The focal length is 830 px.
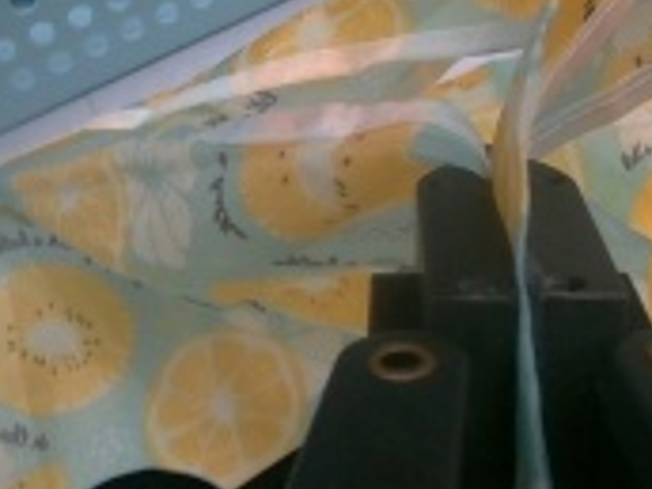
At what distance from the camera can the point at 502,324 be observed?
79 millimetres

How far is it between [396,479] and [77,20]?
0.284 m

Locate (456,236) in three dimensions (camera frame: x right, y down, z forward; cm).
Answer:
(1.5, -0.1, 9.1)

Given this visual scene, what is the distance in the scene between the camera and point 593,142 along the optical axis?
274 millimetres

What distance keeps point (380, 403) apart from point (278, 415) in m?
0.190

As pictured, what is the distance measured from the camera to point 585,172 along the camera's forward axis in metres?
0.270

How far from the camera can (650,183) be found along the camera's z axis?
10.39 inches

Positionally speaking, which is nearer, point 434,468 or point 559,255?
point 434,468

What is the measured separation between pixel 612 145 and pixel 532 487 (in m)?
0.219

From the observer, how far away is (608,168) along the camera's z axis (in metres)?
0.269

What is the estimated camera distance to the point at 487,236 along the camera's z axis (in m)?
0.090

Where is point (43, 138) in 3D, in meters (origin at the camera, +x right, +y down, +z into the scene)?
(-0.108, -0.042, 0.329)

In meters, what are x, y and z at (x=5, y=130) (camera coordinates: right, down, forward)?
(-0.123, -0.045, 0.334)

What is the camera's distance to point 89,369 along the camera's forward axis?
267mm

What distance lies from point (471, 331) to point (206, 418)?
18.9 centimetres

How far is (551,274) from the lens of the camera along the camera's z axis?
80 millimetres

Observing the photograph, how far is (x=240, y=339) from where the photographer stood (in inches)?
10.51
